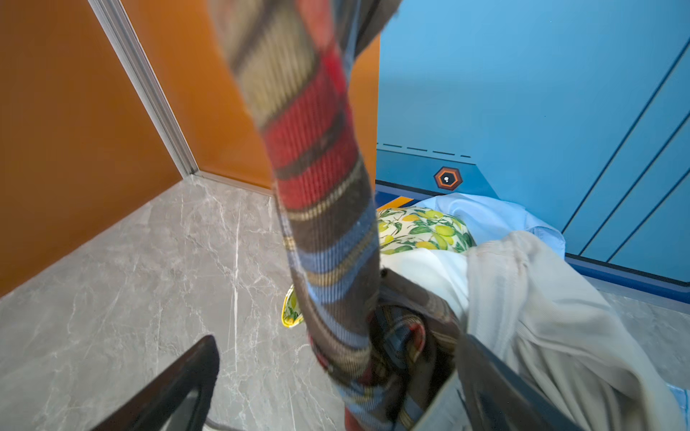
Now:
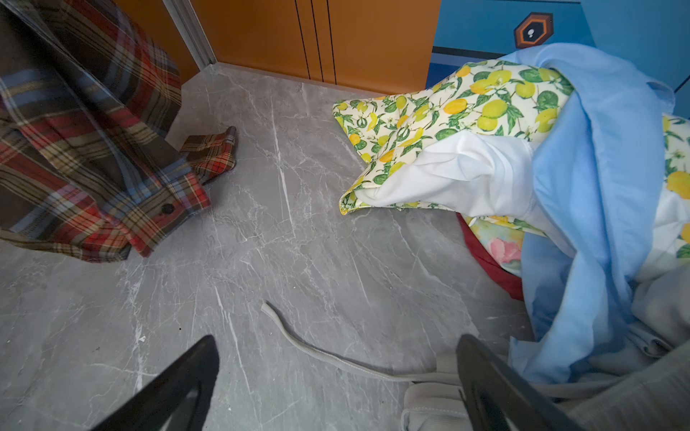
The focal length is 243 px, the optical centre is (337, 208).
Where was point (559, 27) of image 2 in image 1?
[465, 178]
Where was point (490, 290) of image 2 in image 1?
out of view
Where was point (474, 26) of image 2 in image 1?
[404, 170]
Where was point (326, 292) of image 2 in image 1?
out of view
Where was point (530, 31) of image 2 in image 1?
[446, 178]
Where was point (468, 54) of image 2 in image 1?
[403, 188]
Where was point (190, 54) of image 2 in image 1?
[174, 164]
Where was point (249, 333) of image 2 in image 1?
out of view
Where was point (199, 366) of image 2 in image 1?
on the gripper
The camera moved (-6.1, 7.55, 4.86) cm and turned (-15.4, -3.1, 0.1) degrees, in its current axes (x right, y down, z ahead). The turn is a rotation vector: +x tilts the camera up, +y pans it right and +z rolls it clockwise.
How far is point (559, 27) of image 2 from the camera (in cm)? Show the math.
Same point in image 1: (465, 178)
Lens distortion: small, but non-square pixels can throw off triangulation
Estimated depth: about 33.4 cm
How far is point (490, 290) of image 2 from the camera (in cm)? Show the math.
Same point in image 1: out of view, so can't triangulate
Estimated depth: about 26.8 cm
